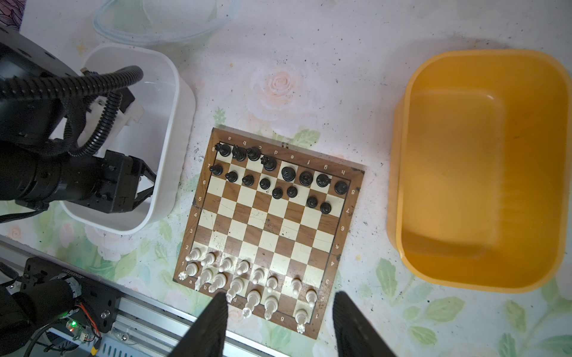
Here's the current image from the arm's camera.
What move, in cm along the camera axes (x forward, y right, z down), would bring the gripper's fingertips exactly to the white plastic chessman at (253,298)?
(19.9, -3.9, 10.0)
